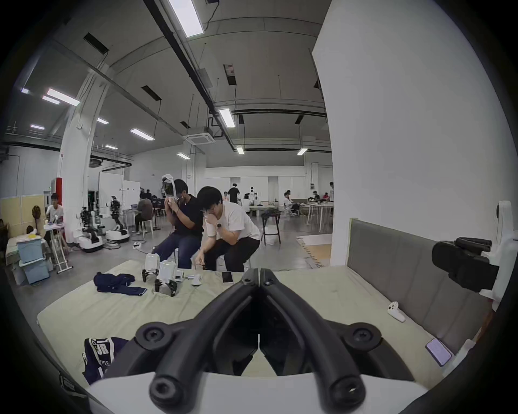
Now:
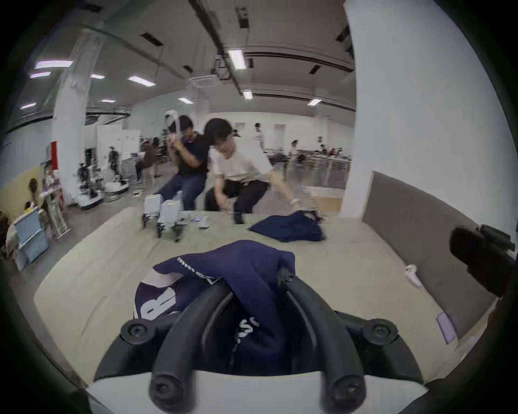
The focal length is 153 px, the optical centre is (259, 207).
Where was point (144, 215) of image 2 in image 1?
[144, 270]
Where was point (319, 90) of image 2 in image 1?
[306, 138]
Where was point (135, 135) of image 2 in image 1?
[135, 187]
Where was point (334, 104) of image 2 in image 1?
[322, 150]
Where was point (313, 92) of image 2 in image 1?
[301, 142]
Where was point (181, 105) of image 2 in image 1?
[180, 159]
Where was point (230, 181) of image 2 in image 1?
[222, 240]
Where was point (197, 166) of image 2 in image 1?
[192, 227]
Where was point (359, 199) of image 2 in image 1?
[344, 246]
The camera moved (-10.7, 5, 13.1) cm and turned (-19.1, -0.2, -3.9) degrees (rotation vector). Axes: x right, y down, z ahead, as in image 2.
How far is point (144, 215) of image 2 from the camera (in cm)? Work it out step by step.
Match in image 1: (144, 270)
Lens distortion: too large to triangulate
Estimated depth ≈ 77.9 cm
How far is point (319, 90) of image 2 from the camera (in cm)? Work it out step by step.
Match in image 1: (306, 138)
Lens distortion: too large to triangulate
Estimated depth ≈ 671.2 cm
